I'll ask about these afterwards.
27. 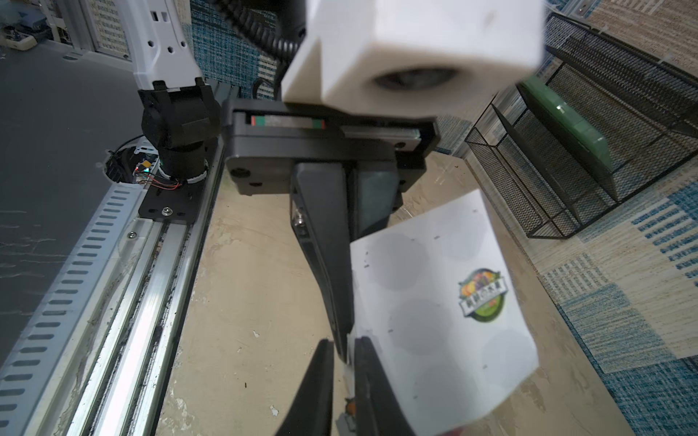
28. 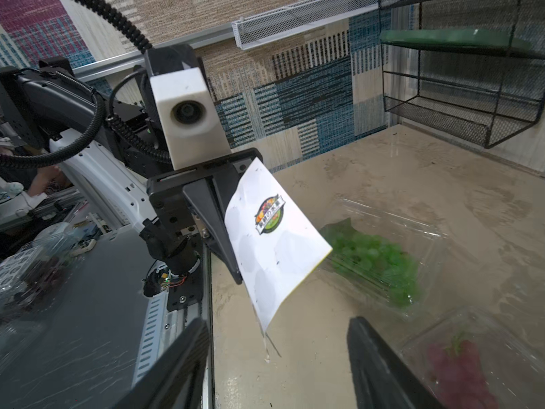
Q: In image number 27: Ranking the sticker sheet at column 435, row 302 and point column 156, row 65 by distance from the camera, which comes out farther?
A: point column 156, row 65
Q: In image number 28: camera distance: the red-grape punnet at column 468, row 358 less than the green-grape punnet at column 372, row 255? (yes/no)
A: yes
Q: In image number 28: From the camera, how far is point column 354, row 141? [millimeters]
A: 859 millimetres
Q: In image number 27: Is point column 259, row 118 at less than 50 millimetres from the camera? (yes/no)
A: no
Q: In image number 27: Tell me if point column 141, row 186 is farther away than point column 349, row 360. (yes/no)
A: yes
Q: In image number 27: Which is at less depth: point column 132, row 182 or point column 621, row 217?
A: point column 132, row 182
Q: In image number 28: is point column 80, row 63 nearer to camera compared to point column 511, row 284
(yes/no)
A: no
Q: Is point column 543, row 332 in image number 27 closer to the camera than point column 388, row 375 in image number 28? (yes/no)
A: no
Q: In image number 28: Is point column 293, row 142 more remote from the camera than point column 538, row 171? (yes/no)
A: yes
